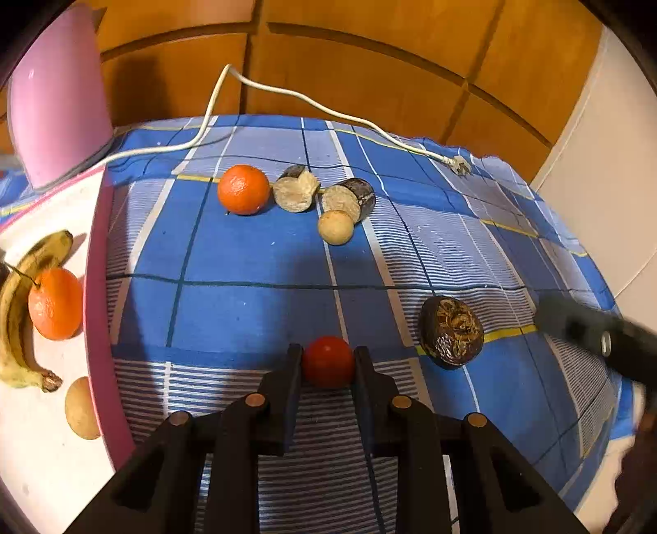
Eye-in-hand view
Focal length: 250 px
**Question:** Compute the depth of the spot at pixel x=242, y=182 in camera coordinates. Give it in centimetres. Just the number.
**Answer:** 15.6

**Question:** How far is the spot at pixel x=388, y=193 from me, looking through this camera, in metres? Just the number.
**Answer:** 0.243

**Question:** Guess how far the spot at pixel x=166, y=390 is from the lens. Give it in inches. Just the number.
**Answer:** 3.7

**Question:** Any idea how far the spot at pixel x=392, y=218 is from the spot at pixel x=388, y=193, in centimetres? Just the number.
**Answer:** 4.4

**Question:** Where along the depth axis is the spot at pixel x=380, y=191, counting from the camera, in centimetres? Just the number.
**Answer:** 24.1

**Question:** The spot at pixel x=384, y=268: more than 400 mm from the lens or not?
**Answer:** No.

